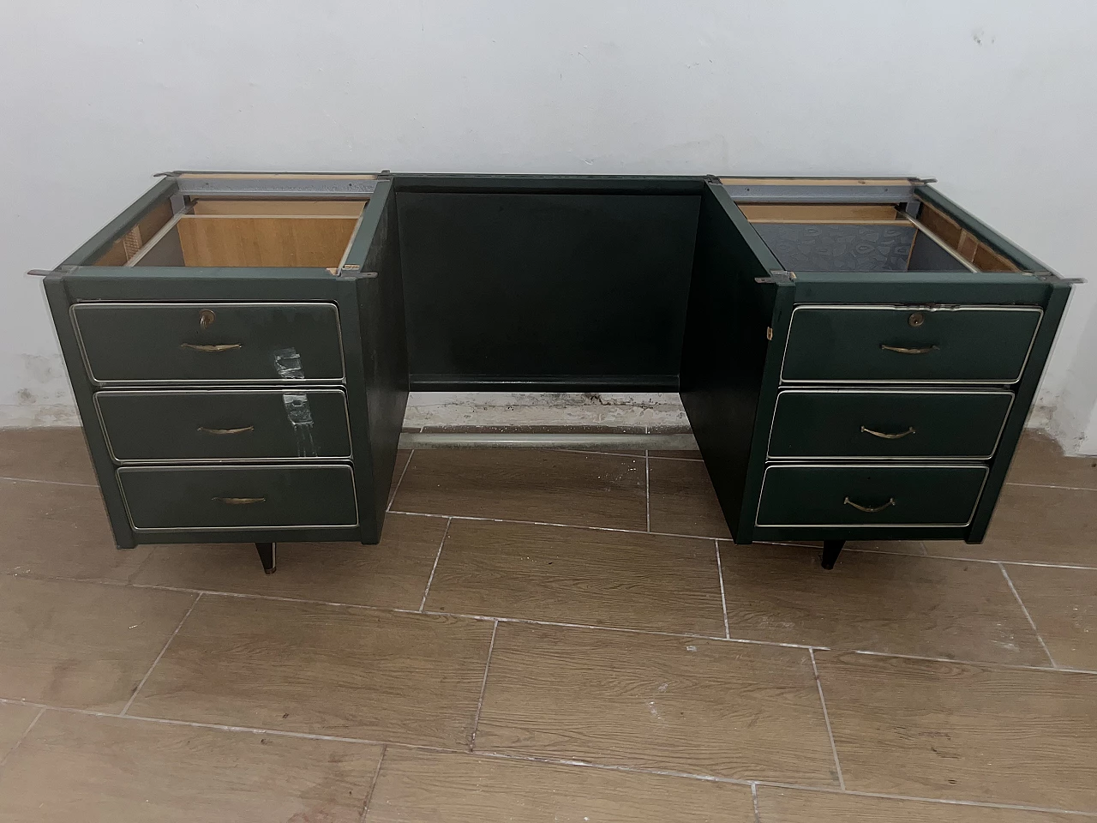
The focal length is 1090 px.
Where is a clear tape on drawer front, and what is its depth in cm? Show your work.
Location: (296, 402)
Opposite edges: (284, 349), (308, 457)
Apparent size = sqrt((308 - 284)^2 + (457 - 349)^2) = 111 px
Physical size: about 18.0 cm
Depth = focal length * physical size / apparent size = 1090 * 18.0 / 111 = 176.8 cm
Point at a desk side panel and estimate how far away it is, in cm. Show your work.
Location: (727, 355)
Opposite edges: (720, 190), (736, 539)
Apparent size = sqrt((736 - 720)^2 + (539 - 190)^2) = 349 px
Physical size: about 63.3 cm
Depth = focal length * physical size / apparent size = 1090 * 63.3 / 349 = 197.7 cm
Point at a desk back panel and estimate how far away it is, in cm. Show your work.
Location: (545, 289)
Opposite edges: (404, 289), (688, 286)
Apparent size = sqrt((688 - 404)^2 + (289 - 286)^2) = 284 px
Physical size: about 57.8 cm
Depth = focal length * physical size / apparent size = 1090 * 57.8 / 284 = 221.8 cm
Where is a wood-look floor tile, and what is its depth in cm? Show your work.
Location: (321, 672)
Opposite edges: (157, 665), (482, 678)
Apparent size = sqrt((482 - 157)^2 + (678 - 665)^2) = 325 px
Physical size: about 55.9 cm
Depth = focal length * physical size / apparent size = 1090 * 55.9 / 325 = 187.5 cm
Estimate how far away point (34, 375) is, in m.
2.43
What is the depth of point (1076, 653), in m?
1.93
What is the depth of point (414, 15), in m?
2.04
